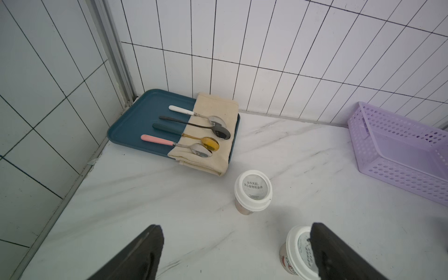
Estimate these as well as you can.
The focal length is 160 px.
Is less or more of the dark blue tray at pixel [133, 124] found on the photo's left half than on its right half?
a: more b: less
a: more
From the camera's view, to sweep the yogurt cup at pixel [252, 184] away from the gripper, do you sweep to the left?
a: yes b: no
b: no
